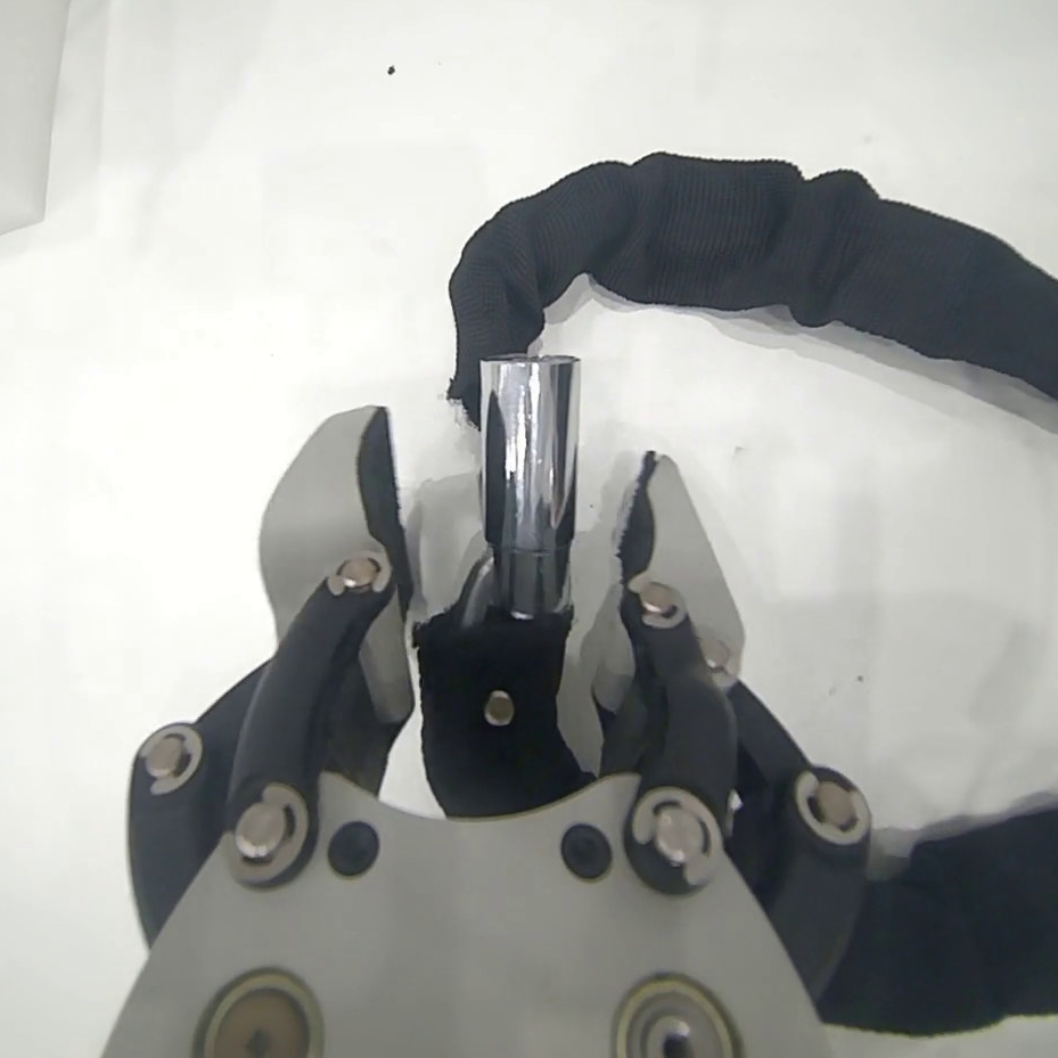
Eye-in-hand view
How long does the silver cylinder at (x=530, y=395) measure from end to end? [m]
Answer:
0.048 m.
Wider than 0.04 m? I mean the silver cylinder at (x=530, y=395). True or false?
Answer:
False.
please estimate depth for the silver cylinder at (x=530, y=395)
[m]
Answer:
0.102 m.
